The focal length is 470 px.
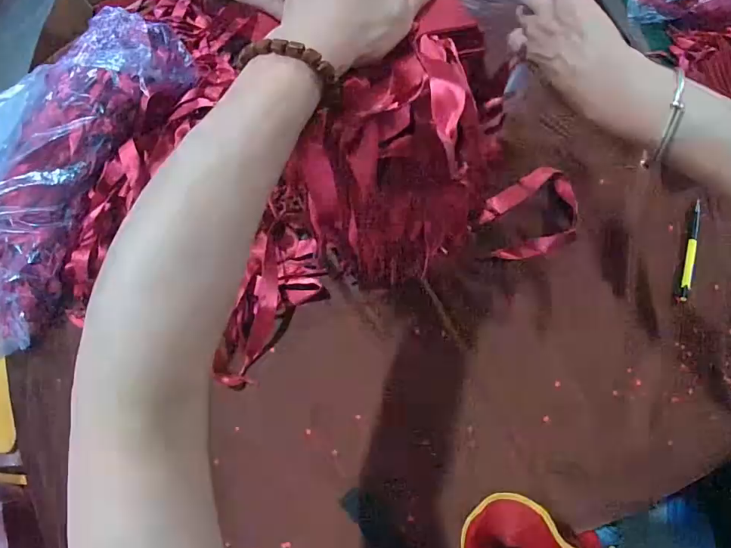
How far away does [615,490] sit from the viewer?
371 mm

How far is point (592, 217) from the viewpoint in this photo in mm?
455

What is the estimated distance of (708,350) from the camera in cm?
39.9

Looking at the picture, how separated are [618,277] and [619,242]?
0.134ft

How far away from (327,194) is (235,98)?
0.316ft

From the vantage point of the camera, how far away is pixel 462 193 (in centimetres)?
35.2

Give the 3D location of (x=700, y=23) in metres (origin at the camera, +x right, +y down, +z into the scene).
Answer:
(0.447, -0.379, 0.460)

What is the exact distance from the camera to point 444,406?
1.398 ft

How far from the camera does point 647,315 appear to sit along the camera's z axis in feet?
1.379

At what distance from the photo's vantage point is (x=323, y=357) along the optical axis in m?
0.813

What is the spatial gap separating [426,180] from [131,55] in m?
0.406

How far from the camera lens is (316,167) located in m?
0.275

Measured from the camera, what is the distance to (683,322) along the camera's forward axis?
16.21 inches

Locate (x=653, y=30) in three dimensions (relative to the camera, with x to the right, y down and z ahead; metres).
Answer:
(0.394, -0.372, 0.512)

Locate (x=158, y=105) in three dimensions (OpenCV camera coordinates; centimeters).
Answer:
(-24.8, -20.2, 48.6)
